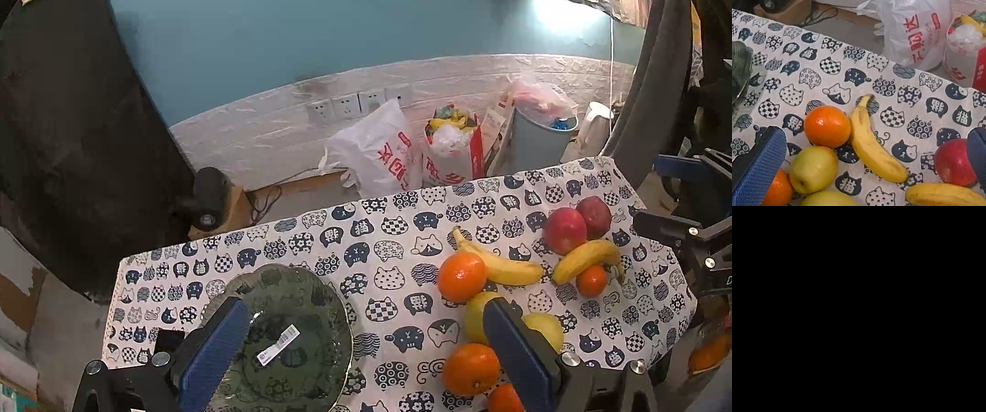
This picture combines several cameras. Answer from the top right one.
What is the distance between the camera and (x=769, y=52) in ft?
1.60

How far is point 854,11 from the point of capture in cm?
105.9

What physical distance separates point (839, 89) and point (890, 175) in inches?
6.95

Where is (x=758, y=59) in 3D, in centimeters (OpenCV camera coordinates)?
(-21.6, -8.6, 48.6)

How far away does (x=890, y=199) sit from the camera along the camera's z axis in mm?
336

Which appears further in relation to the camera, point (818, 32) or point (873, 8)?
point (818, 32)

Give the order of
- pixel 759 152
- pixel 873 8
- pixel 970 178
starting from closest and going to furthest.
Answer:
pixel 759 152, pixel 970 178, pixel 873 8

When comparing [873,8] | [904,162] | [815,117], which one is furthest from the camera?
[873,8]

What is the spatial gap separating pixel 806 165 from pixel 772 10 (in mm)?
874

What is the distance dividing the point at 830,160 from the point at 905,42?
580 millimetres

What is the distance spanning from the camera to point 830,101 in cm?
41.8

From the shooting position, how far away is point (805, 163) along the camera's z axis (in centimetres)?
30.4

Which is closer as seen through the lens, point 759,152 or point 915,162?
point 759,152

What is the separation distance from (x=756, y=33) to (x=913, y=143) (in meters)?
0.41

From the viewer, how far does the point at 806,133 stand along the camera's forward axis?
34.5 centimetres

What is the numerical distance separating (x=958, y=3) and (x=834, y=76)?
61.1 centimetres

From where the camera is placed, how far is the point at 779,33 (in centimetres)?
50.1

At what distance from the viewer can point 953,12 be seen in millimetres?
806

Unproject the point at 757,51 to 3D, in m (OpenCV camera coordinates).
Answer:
(-0.226, -0.106, 0.499)

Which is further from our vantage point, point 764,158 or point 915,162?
point 915,162

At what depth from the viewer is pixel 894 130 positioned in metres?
0.39

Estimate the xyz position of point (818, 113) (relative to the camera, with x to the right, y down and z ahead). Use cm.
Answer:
(-5.6, 1.5, 34.1)

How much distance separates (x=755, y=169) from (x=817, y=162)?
222 millimetres
